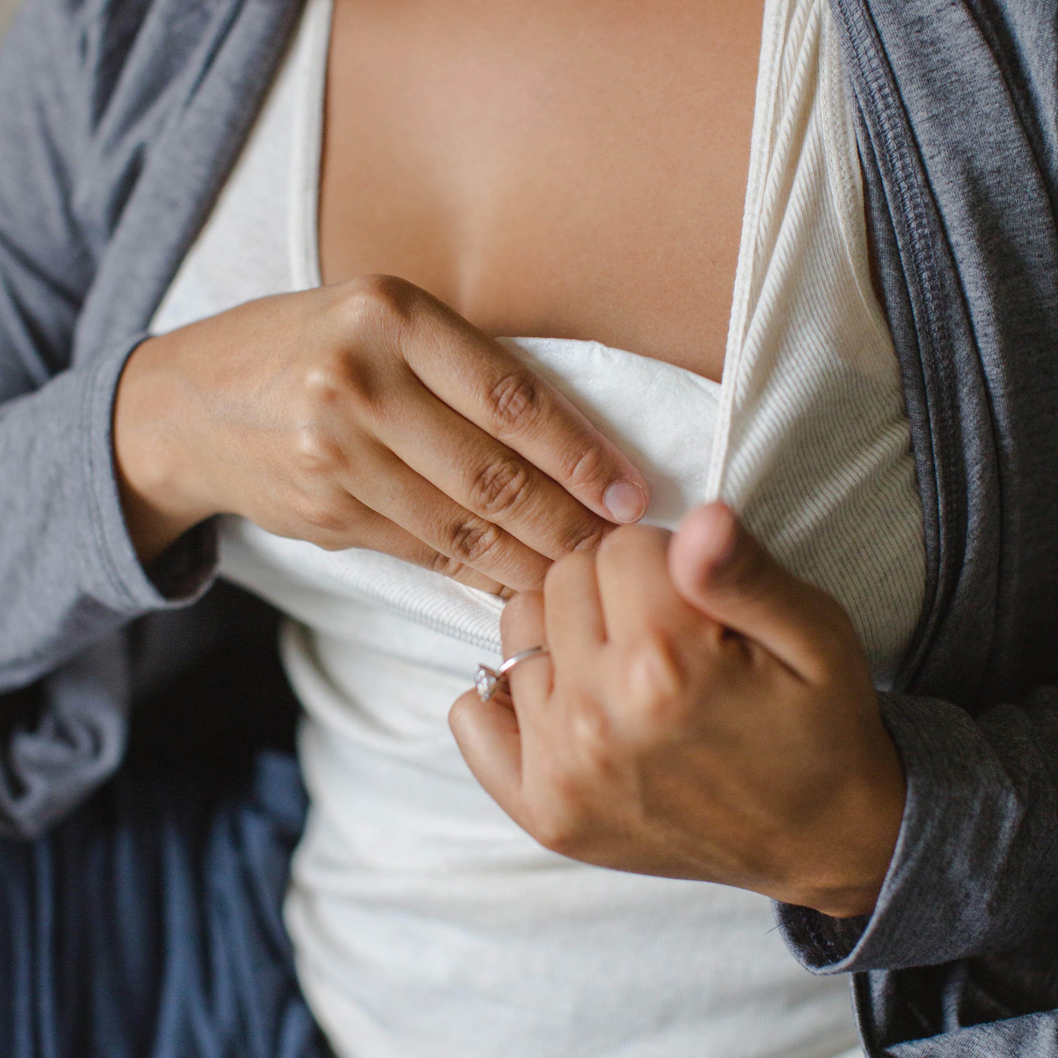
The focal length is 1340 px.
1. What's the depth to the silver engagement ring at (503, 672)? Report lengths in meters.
approx. 0.332 m
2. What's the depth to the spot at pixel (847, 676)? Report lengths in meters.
approx. 0.302 m
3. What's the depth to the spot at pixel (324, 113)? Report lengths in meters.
approx. 0.428 m
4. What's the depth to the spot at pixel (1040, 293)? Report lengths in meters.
approx. 0.355 m
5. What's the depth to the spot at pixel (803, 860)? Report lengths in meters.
approx. 0.321 m
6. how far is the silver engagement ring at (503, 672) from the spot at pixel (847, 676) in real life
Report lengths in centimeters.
approx. 8.4 cm
